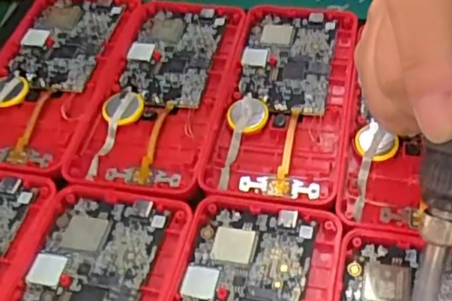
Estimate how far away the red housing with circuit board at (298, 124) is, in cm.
28.4
